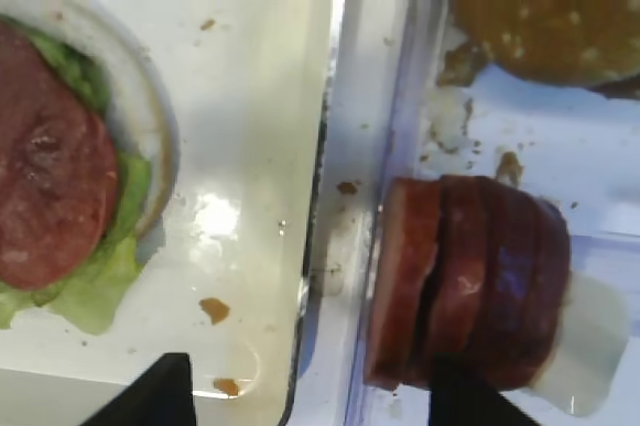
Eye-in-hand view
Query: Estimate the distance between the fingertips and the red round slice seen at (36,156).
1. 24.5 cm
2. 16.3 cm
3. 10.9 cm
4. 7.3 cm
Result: 3. 10.9 cm
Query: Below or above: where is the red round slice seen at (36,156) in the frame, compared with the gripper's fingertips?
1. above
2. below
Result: 1. above
